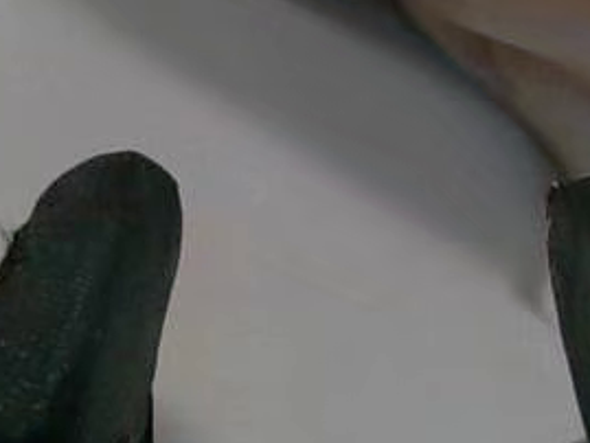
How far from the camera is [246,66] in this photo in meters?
0.277

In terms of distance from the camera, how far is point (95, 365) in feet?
0.214

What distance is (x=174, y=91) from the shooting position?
0.272 metres

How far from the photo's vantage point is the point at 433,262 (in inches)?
9.13

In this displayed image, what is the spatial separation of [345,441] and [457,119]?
10.3 centimetres

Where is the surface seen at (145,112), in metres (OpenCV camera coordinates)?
(-0.045, -0.033, 0.265)

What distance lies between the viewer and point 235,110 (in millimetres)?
265

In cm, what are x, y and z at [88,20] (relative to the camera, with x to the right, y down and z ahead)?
(-6.9, -6.7, 29.3)

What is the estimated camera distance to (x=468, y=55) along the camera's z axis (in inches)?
10.69

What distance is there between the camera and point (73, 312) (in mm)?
67

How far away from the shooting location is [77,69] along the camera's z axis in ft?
0.911

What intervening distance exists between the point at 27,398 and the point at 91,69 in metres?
0.230

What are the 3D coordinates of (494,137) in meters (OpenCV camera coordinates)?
(0.056, -0.024, 0.251)

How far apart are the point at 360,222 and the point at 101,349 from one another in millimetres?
176

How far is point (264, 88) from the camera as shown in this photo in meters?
0.270
